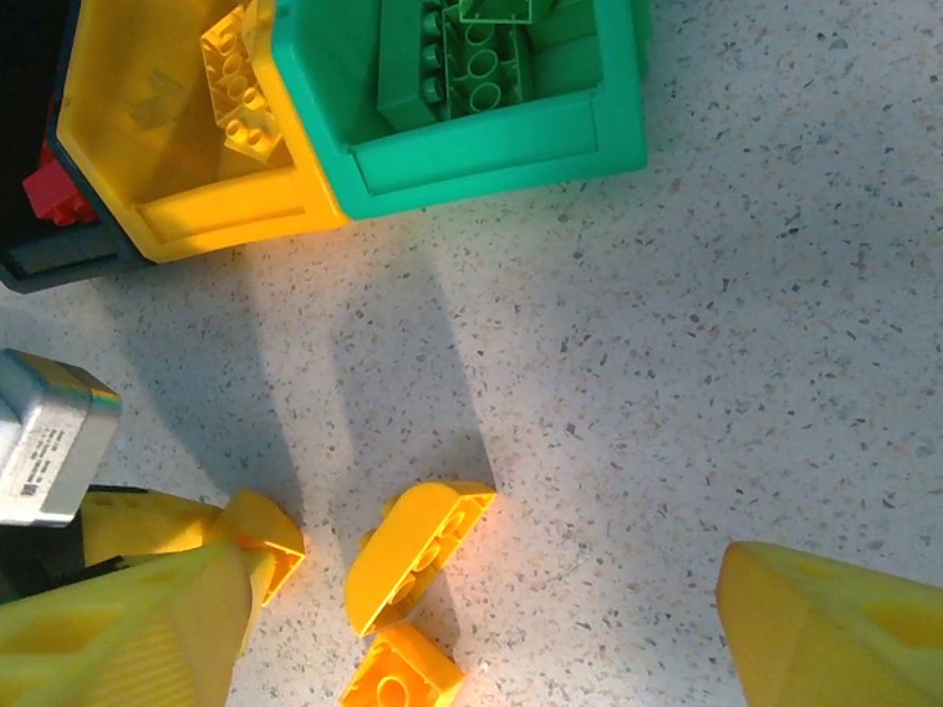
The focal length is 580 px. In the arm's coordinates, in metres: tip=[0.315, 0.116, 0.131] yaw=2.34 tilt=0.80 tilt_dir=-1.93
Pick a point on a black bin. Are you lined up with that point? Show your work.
Black bin: pixel (59, 265)
Spot straight below the gripper: (622, 535)
Offset right in the picture ~ -0.291 m
Offset up in the picture ~ 0.141 m
Picture right, in the arm's axes = (cos(yaw), sin(yaw)) = (cos(2.34), sin(2.34)) = (-0.696, 0.718)
Picture up, in the arm's axes = (-sin(yaw), cos(yaw)) = (-0.718, -0.696)
Move = offset right * picture right + offset up * picture up = -0.291 * (-0.696, 0.718) + 0.141 * (-0.718, -0.696) = (0.101, -0.307) m
Goal = tip + move = (0.315, 0.116) + (0.101, -0.307) = (0.416, -0.191) m
Length of the move = sqrt(0.101**2 + (-0.307)**2) = 0.323 m
Lined up (within 0.02 m)? 0.323 >= 0.02, so no
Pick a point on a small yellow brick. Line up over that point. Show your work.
Small yellow brick: pixel (398, 681)
Spot straight below the gripper: (622, 535)
Offset right in the picture ~ -0.077 m
Offset up in the picture ~ -0.049 m
Picture right, in the arm's axes = (cos(yaw), sin(yaw)) = (cos(2.34), sin(2.34)) = (-0.696, 0.718)
Picture up, in the arm's axes = (-sin(yaw), cos(yaw)) = (-0.718, -0.696)
Move = offset right * picture right + offset up * picture up = -0.077 * (-0.696, 0.718) + (-0.049) * (-0.718, -0.696) = (0.089, -0.021) m
Goal = tip + move = (0.315, 0.116) + (0.089, -0.021) = (0.404, 0.095) m
Length of the move = sqrt(0.089**2 + (-0.021)**2) = 0.091 m
Lined up before the move (within 0.02 m)? 0.091 >= 0.02, so no
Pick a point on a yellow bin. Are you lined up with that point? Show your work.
Yellow bin: pixel (207, 221)
Spot straight below the gripper: (622, 535)
Offset right in the picture ~ -0.169 m
Offset up in the picture ~ 0.137 m
Picture right, in the arm's axes = (cos(yaw), sin(yaw)) = (cos(2.34), sin(2.34)) = (-0.696, 0.718)
Picture up, in the arm's axes = (-sin(yaw), cos(yaw)) = (-0.718, -0.696)
Move = offset right * picture right + offset up * picture up = -0.169 * (-0.696, 0.718) + 0.137 * (-0.718, -0.696) = (0.019, -0.217) m
Goal = tip + move = (0.315, 0.116) + (0.019, -0.217) = (0.334, -0.101) m
Length of the move = sqrt(0.019**2 + (-0.217)**2) = 0.218 m
Lined up (within 0.02 m)? 0.218 >= 0.02, so no
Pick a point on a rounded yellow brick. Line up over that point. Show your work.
Rounded yellow brick: pixel (420, 548)
Spot straight below the gripper: (622, 535)
Offset right in the picture ~ -0.061 m
Offset up in the picture ~ -0.003 m
Picture right, in the arm's axes = (cos(yaw), sin(yaw)) = (cos(2.34), sin(2.34)) = (-0.696, 0.718)
Picture up, in the arm's axes = (-sin(yaw), cos(yaw)) = (-0.718, -0.696)
Move = offset right * picture right + offset up * picture up = -0.061 * (-0.696, 0.718) + (-0.003) * (-0.718, -0.696) = (0.045, -0.042) m
Goal = tip + move = (0.315, 0.116) + (0.045, -0.042) = (0.360, 0.074) m
Length of the move = sqrt(0.045**2 + (-0.042)**2) = 0.062 m
Lined up before the move (within 0.02 m)? 0.062 >= 0.02, so no
